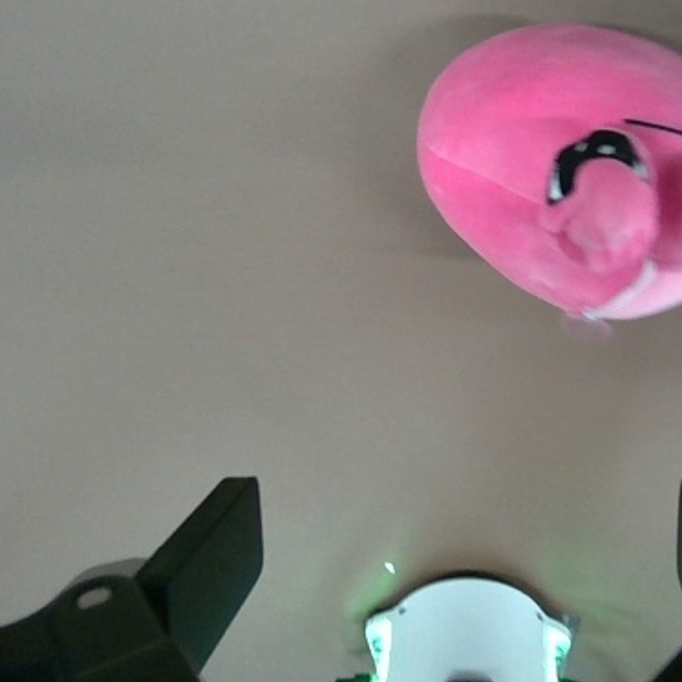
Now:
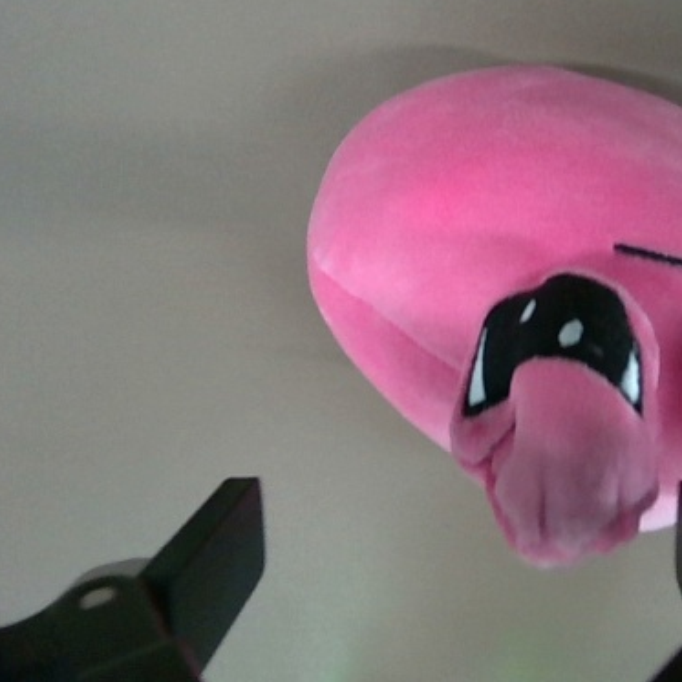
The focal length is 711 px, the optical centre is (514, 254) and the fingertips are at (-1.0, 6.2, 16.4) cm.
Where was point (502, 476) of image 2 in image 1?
[578, 230]
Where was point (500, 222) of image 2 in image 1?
[555, 110]
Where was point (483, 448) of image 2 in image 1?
[561, 221]
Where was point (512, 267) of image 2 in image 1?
[565, 135]
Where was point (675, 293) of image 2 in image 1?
[660, 145]
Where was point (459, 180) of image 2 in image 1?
[529, 89]
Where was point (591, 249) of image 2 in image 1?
[611, 122]
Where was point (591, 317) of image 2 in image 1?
[617, 142]
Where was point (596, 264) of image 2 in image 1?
[615, 127]
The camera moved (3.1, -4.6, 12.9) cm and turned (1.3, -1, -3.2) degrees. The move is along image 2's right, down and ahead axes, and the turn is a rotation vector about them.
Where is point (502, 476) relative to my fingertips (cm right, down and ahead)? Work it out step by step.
In image 1: (578, 230)
Lens distortion: small
Corrected for the turn = (578, 230) rotated by (-1.3, 1, 3.2) degrees = (591, 250)
Parallax in y = 250 − 476 = -226 px
Pixels from centre = 250 − 254 = -4 px
Depth = (focal length × move down − pixels from centre × move ahead) / parallax = (711 × (-4.6) − (-4) × 12.9) / (-226) = (-3270.6 − (-51.6)) / (-226) = -3219 / (-226) = 14.2 cm
Right of the camera = (x − centre x) × depth / focal length = (502 − 514) × 14.2 / 711 = -0.2 cm
Down from the camera = (y − centre y) × depth / focal length = (476 − 254) × 14.2 / 711 = 4.4 cm
From the fingertips = (right, down, depth) − fingertips = (-0.2, 4.4, 14.2) − (-1.0, 6.2, 16.4) = (0.8, -1.8, -2.2) cm
Between the fingers? no
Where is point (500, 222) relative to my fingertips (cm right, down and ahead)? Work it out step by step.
In image 1: (555, 110)
Lens distortion: small
Corrected for the turn = (555, 110) rotated by (-1.3, 1, 3.2) degrees = (575, 129)
Parallax in y = 129 − 222 = -93 px
Pixels from centre = 129 − 254 = -125 px
Depth = (focal length × move down − pixels from centre × move ahead) / parallax = (711 × (-4.6) − (-125) × 12.9) / (-93) = (-3270.6 − (-1612.5)) / (-93) = -1658.1 / (-93) = 17.8 cm
Right of the camera = (x − centre x) × depth / focal length = (500 − 514) × 17.8 / 711 = -0.4 cm
Down from the camera = (y − centre y) × depth / focal length = (222 − 254) × 17.8 / 711 = -0.8 cm
From the fingertips = (right, down, depth) − fingertips = (-0.4, -0.8, 17.8) − (-1.0, 6.2, 16.4) = (0.6, -7.0, 1.4) cm
Between the fingers? no
